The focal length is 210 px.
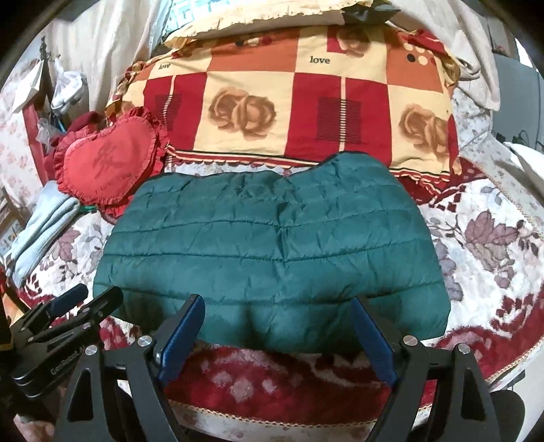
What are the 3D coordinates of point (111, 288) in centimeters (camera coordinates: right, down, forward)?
(-13.9, 4.2, 13.7)

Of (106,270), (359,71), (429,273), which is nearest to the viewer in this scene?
(429,273)

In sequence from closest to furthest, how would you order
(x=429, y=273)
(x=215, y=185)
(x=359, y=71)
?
(x=429, y=273), (x=215, y=185), (x=359, y=71)

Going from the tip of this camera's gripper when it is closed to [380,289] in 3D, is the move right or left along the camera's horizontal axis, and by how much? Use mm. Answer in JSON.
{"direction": "right", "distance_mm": 89}

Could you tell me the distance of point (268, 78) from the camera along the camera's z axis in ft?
1.474

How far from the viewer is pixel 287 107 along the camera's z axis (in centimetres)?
47.4

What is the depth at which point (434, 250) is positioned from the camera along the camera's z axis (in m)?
0.169

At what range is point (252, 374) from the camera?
0.637 ft

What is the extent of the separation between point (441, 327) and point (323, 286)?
0.423 feet

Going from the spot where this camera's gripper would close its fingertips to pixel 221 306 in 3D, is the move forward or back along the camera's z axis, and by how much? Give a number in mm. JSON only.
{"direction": "forward", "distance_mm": 42}

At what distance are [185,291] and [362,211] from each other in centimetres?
19.6

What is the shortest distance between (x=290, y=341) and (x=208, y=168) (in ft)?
1.687

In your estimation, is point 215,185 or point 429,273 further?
point 215,185

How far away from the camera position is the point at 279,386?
180 mm

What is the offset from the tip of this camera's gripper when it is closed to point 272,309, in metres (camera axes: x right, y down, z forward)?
(-0.002, 0.022, 0.038)

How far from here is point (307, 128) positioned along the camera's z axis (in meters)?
0.477

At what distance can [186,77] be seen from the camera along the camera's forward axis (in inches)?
18.26

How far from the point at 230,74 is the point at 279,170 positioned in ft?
1.088

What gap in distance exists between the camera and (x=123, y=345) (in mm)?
217

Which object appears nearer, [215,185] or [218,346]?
[218,346]

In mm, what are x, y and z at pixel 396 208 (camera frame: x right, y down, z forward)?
(134, -34, 200)

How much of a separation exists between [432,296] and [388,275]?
5.0 centimetres

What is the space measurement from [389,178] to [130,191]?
2.181 ft

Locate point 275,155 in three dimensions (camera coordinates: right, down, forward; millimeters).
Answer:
(4, -211, 503)

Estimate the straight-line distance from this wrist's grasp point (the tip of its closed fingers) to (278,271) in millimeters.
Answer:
54

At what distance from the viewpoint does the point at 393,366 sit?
6.1 cm
